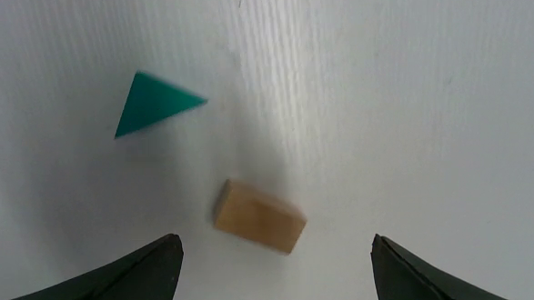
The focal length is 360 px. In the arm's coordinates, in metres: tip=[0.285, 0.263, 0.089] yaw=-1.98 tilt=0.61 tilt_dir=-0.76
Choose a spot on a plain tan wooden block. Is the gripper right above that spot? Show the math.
Plain tan wooden block: at (251, 215)
Spot straight below the gripper: (257, 202)
Gap right in the picture ≈ -0.004 m
Gap up in the picture ≈ -0.007 m
Picture right, in the arm's axes = (cos(yaw), sin(yaw)) = (cos(-1.98), sin(-1.98)) = (-0.398, -0.917)
Picture up, in the arm's axes = (-sin(yaw), cos(yaw)) = (0.917, -0.398)
Move = gap right × picture right + gap up × picture up = -0.004 × (-0.398, -0.917) + (-0.007) × (0.917, -0.398) = (-0.005, 0.006) m
Goal = tip + move = (0.285, 0.263) + (-0.005, 0.006) = (0.280, 0.269) m
Distance to move = √((-0.005)² + 0.006²) = 0.008 m
Lined up (within 0.02 m)? 0.008 < 0.02, so yes
